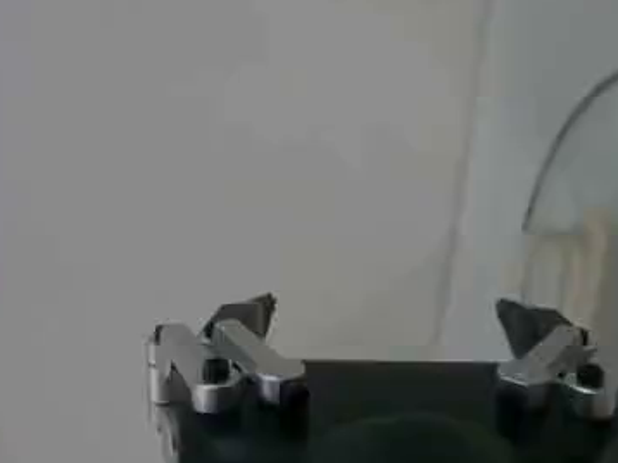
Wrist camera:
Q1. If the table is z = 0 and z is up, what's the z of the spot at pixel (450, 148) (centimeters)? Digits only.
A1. 2.2

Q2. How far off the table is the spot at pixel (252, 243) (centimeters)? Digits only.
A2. 23.4

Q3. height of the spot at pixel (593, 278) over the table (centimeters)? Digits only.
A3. 0.0

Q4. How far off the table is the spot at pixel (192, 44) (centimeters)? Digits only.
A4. 32.5

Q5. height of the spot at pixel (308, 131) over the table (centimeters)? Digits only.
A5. 18.7

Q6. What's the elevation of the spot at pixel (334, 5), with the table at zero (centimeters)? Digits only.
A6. 17.6

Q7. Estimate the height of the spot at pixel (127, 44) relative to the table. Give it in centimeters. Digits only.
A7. 39.4

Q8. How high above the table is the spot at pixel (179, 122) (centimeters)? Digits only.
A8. 33.0

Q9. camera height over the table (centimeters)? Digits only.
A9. 19.1

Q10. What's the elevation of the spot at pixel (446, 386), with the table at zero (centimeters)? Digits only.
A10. 15.1

